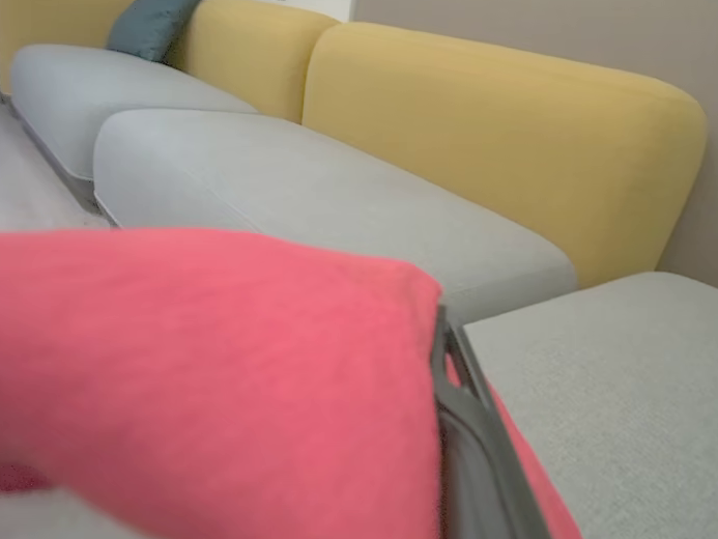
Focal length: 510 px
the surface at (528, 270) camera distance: 0.8 m.
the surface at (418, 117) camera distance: 1.3 m.
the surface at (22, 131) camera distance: 2.3 m.
